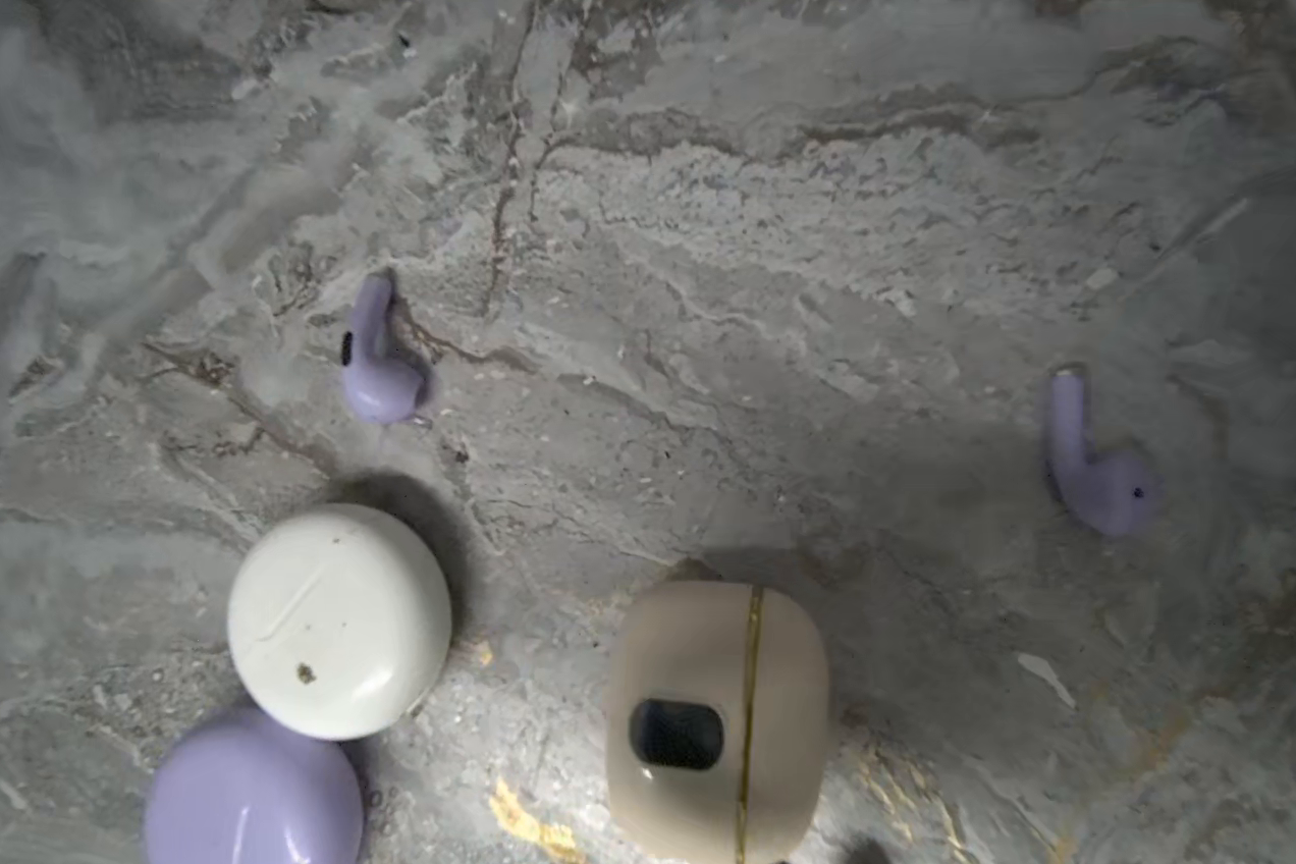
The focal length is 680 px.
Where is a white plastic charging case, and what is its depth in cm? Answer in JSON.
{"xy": [336, 622], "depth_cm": 14.8}
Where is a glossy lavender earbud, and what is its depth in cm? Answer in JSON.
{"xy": [377, 376], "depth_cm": 15.5}
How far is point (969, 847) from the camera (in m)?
0.148
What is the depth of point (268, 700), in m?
0.151
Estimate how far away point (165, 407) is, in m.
0.176
